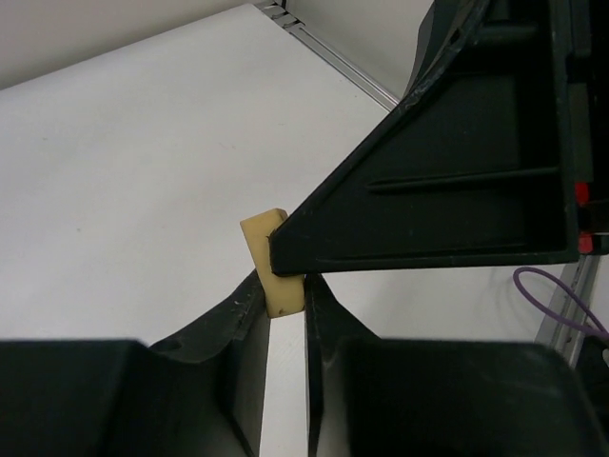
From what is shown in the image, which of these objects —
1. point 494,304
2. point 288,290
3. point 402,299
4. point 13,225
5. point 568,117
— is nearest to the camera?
point 568,117

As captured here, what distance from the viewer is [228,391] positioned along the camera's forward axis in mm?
73

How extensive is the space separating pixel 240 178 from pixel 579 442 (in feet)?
1.541

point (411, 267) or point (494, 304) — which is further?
point (494, 304)

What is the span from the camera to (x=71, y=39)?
0.481 m

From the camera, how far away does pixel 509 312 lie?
493mm

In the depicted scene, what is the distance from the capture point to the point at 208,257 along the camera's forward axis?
1.364ft

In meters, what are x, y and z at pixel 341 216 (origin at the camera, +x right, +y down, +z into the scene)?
(0.012, -0.005, 0.107)

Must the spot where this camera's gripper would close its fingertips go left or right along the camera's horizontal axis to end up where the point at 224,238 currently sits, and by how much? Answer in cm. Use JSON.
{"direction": "left", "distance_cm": 8.3}

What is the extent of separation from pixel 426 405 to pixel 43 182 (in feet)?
1.577

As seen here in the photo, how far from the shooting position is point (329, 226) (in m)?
0.108

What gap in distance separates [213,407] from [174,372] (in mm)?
21

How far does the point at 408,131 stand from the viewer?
0.105 m

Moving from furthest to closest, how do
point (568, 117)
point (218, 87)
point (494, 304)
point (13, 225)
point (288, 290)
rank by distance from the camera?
point (218, 87) → point (494, 304) → point (13, 225) → point (288, 290) → point (568, 117)

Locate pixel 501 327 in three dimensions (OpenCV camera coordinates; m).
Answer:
(0.261, 0.120, 0.479)

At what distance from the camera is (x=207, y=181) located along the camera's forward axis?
0.463 metres

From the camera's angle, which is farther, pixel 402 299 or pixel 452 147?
pixel 402 299

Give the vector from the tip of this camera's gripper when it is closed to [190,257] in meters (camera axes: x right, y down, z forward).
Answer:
(-0.116, 0.008, 0.261)

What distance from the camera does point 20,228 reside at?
375 millimetres

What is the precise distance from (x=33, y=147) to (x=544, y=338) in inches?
26.57

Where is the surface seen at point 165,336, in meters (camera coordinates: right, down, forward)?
(-0.133, 0.100, 0.364)

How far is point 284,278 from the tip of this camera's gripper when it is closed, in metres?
0.034

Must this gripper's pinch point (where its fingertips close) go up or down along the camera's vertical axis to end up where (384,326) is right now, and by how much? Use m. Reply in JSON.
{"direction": "down", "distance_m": 0.090}

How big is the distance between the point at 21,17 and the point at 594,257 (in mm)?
862

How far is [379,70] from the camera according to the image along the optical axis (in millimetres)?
723

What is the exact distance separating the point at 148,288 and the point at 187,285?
39mm

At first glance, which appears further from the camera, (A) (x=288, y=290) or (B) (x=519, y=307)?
(B) (x=519, y=307)
